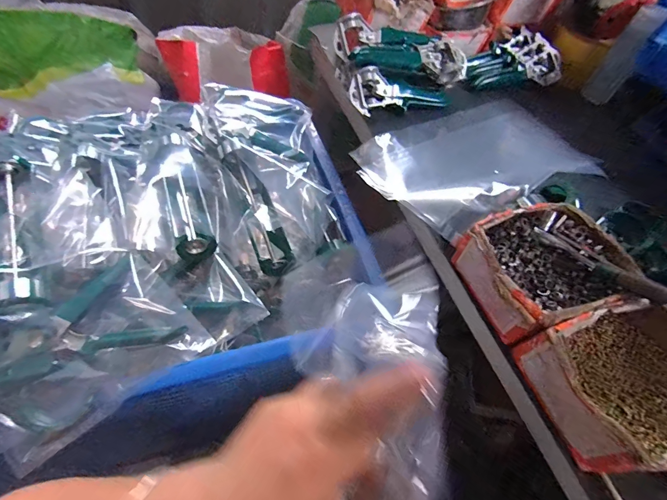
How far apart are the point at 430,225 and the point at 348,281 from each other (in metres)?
0.157

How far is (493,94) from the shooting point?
27.68 inches

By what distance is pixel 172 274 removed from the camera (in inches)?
20.17

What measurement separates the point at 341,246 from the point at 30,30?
2.372 ft

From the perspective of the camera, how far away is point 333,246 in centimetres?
57.7

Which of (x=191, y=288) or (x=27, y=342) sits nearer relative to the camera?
(x=27, y=342)

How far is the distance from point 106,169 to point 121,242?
138mm

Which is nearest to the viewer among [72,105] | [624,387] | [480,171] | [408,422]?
[408,422]

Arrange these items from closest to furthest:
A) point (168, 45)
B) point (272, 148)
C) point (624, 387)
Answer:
point (624, 387)
point (272, 148)
point (168, 45)

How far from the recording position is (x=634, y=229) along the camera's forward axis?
0.485 metres

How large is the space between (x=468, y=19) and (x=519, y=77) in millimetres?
155

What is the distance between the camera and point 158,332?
0.453 metres

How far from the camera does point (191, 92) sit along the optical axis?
33.81 inches

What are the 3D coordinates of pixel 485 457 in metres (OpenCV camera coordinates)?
(0.335, 0.457, 0.769)

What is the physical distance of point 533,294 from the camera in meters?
0.405

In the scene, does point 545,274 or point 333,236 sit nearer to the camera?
point 545,274

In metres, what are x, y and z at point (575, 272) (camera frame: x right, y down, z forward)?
(0.288, 0.027, 0.416)

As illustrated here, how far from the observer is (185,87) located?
854 millimetres

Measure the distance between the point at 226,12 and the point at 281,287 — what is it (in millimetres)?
1176

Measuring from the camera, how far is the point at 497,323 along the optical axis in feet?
1.353

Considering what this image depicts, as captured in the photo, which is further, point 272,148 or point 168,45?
point 168,45

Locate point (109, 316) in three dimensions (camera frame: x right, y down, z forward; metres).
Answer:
(-0.284, 0.085, 0.443)

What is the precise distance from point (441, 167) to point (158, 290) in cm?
48.1
